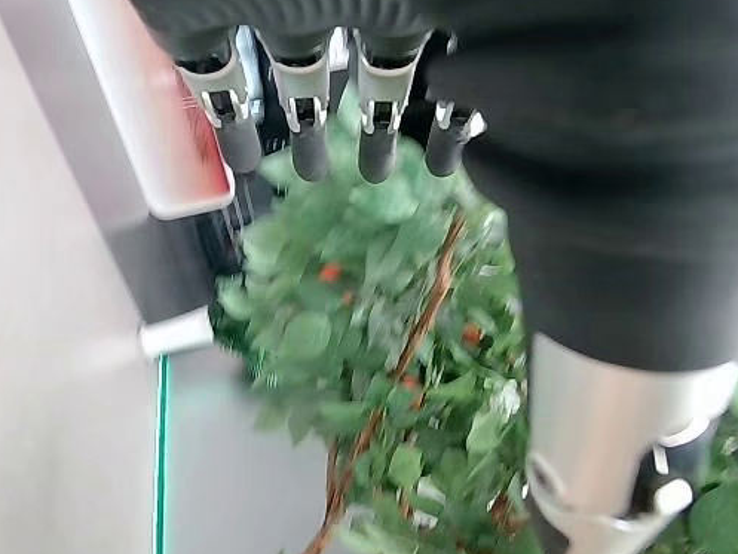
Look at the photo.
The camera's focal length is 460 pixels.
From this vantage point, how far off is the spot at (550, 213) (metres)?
0.077
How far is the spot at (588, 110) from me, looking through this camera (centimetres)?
6.9
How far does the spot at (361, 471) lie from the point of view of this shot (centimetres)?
41.2
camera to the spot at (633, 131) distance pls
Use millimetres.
68
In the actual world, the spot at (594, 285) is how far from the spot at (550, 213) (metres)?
0.014
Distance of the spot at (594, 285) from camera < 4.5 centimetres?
no
